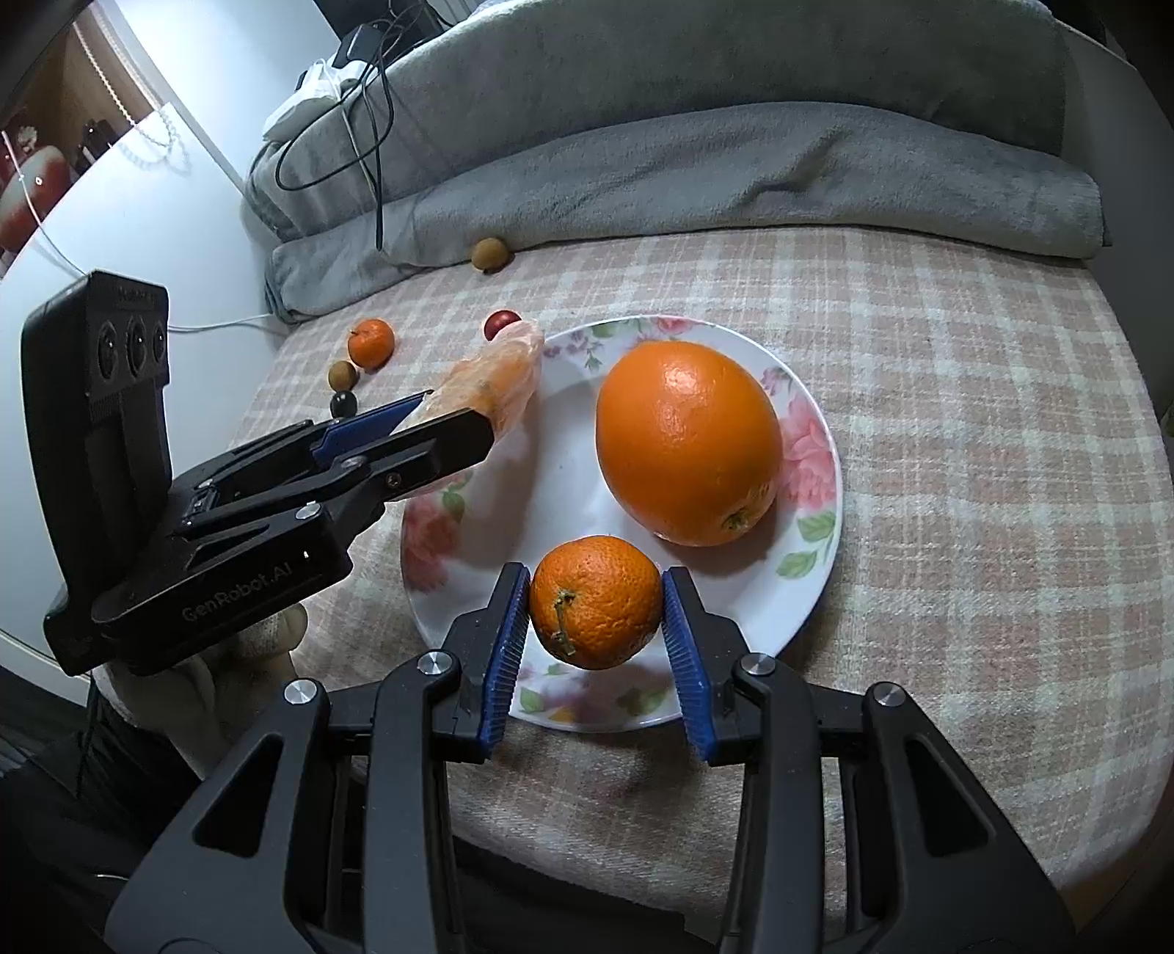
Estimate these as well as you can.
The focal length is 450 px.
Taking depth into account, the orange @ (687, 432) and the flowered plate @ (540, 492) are 9.8cm apart.
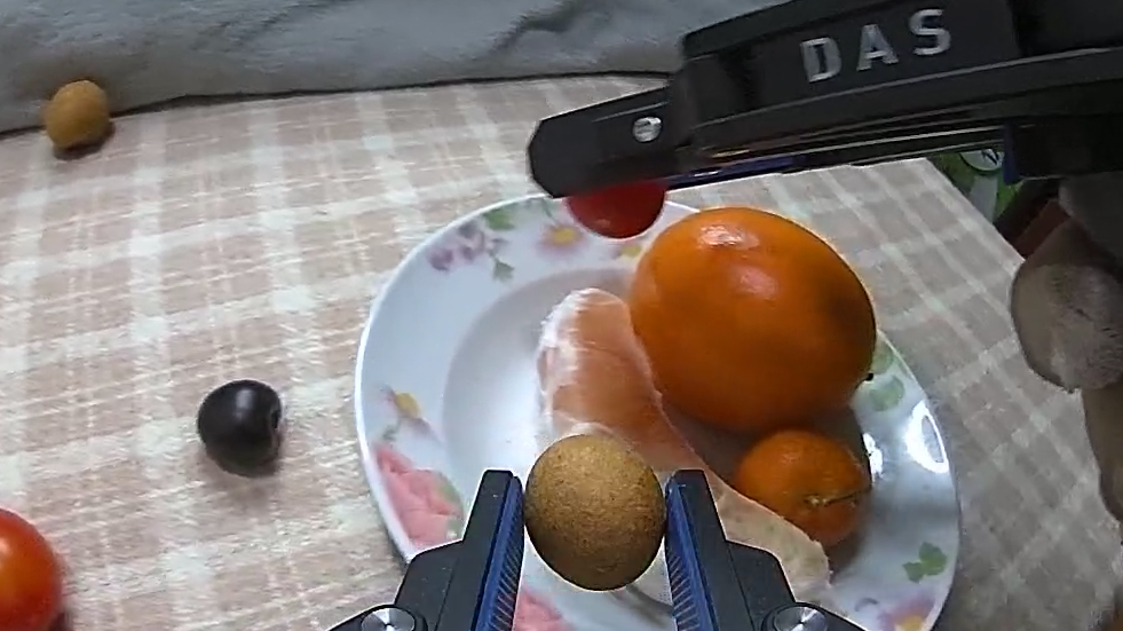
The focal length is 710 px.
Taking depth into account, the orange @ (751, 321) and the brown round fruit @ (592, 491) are 8.7cm apart.
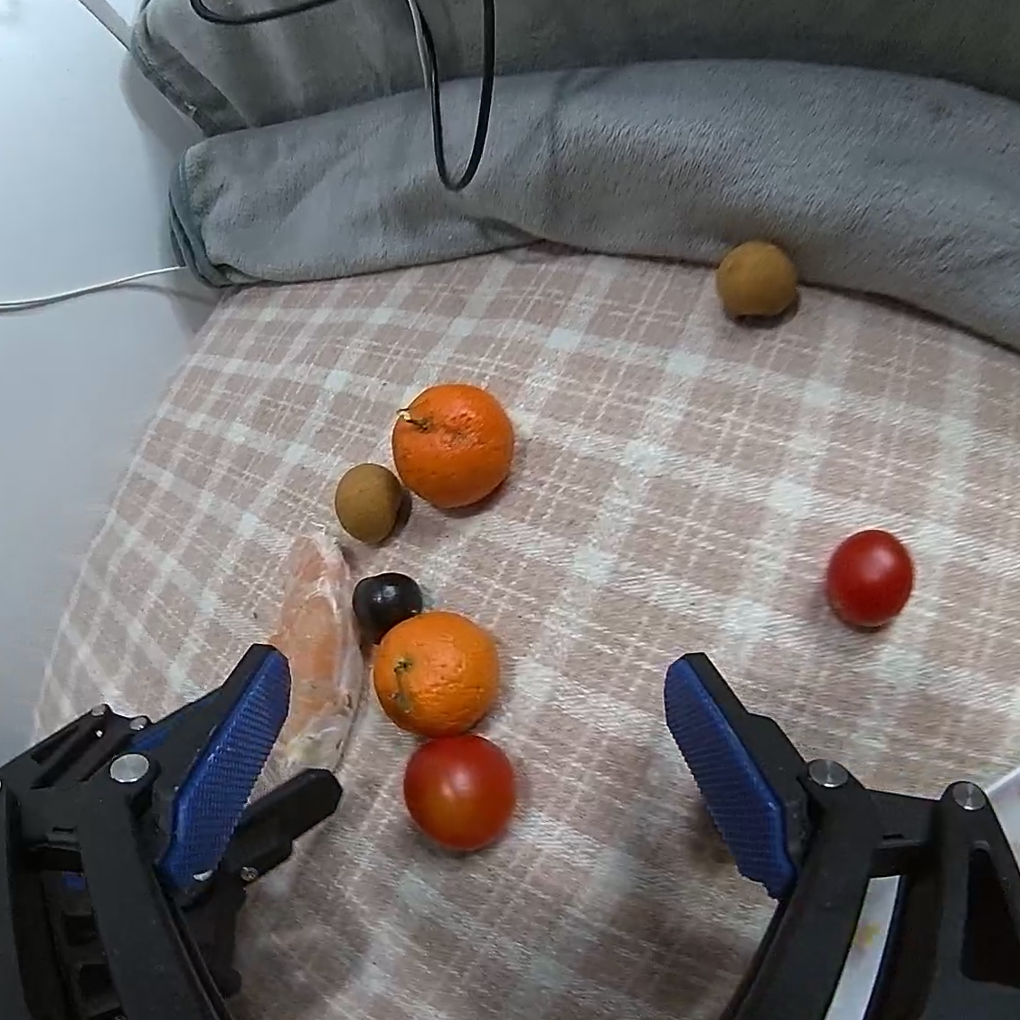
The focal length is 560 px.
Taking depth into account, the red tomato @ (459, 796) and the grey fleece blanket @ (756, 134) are 21.7cm apart.
